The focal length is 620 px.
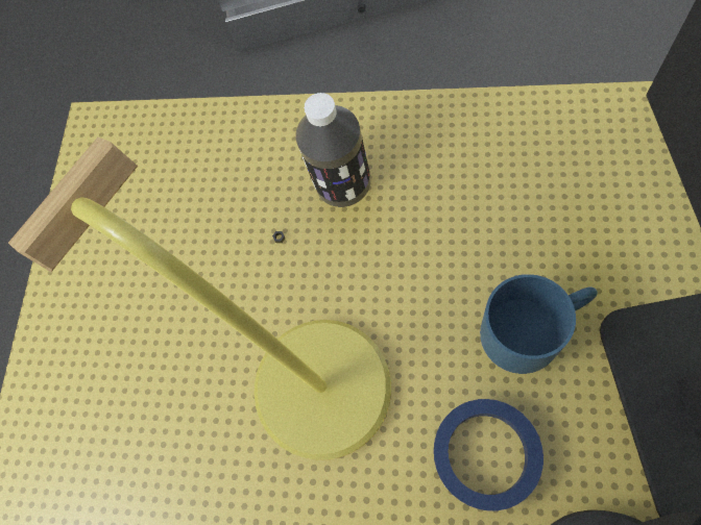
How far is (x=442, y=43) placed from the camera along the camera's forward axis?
70.91 inches

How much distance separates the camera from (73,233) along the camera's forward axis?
15.66 inches

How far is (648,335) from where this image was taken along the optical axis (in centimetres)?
63.4

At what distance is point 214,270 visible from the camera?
2.413 feet

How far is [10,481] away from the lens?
2.231 feet

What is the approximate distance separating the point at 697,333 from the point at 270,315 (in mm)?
449

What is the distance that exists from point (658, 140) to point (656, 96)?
0.142m

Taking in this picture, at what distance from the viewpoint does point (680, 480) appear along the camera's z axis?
0.585 metres

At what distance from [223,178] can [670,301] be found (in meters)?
0.530

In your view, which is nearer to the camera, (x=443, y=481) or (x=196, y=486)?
(x=443, y=481)

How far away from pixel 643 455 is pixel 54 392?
25.01 inches

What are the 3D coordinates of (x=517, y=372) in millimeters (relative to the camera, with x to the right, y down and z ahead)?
(173, 114, 642)

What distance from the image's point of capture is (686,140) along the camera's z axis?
552 millimetres

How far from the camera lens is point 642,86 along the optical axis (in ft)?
2.438

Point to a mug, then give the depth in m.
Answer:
(529, 322), 0.661 m

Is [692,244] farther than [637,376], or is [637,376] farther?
[692,244]

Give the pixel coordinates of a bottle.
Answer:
(333, 151)

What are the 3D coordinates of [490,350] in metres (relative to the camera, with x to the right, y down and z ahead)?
(0.142, 0.089, 0.626)
